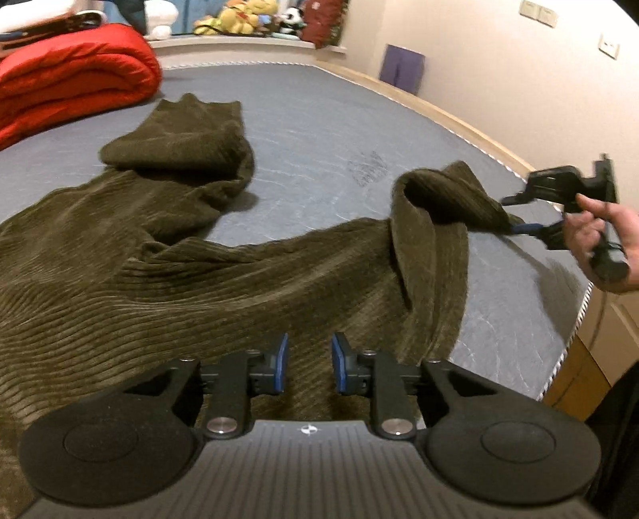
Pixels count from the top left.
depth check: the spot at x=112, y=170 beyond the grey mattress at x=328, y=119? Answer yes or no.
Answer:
No
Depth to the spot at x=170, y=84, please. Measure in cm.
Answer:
Close to 80.7 centimetres.
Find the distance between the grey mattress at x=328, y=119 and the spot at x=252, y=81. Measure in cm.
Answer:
Close to 45.1 centimetres.
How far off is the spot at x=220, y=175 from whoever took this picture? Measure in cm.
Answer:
Roughly 34.8 centimetres.
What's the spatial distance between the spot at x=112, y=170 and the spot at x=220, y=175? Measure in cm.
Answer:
That's roughly 18.6 centimetres.
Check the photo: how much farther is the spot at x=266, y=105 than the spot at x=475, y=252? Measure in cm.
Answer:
The spot at x=266, y=105 is 32.0 centimetres farther back.
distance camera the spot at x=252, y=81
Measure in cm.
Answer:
The depth is 89.8 centimetres.
